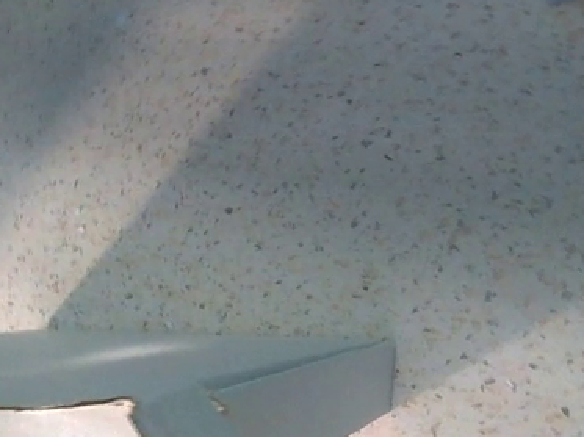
[INFO] camera depth of the surface at (332,187): 269 millimetres
[INFO] the surface at (115,259) distance from the surface at (177,68): 104 millimetres
[INFO] camera depth of the surface at (177,68): 320 millimetres
[INFO] the surface at (434,234) distance from lens: 246 millimetres
[INFO] depth at the surface at (115,259): 315 millimetres
[INFO] 3D dist the surface at (434,234) to the surface at (113,320): 167 millimetres
[INFO] the surface at (395,108) depth (from camera): 263 millimetres
[INFO] the surface at (266,188) camera distance: 283 millimetres
